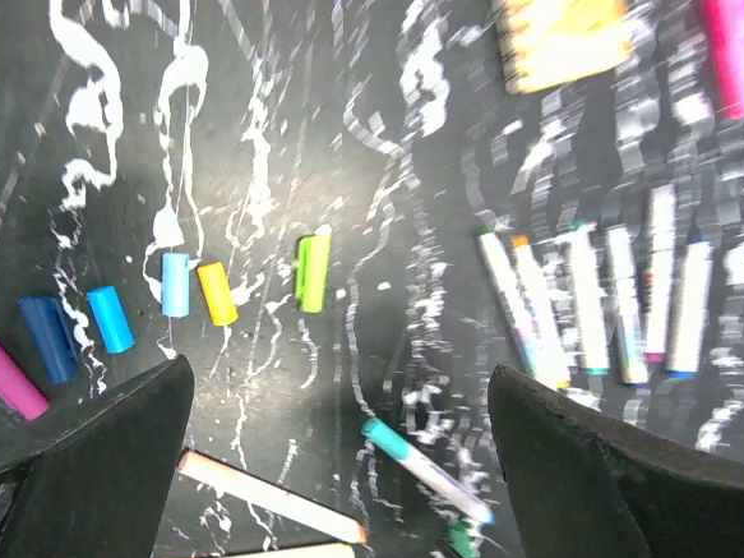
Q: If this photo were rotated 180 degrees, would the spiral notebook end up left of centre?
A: Yes.
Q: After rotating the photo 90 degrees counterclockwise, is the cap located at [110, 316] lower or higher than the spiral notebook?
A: Lower.
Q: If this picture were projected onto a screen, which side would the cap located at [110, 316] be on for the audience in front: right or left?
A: Left.
